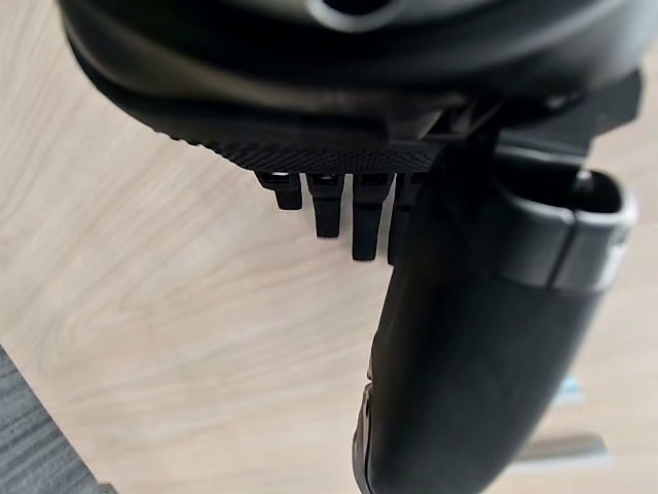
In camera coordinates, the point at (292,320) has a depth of 258 millimetres.
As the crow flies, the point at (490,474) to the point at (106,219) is 339 millimetres.
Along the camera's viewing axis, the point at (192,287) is 281 millimetres out.
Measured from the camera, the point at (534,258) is 45 millimetres away.
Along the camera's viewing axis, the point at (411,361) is 60 millimetres out.
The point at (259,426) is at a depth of 324 millimetres.
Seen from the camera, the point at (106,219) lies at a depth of 282 millimetres.
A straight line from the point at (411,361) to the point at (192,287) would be 268 millimetres long.
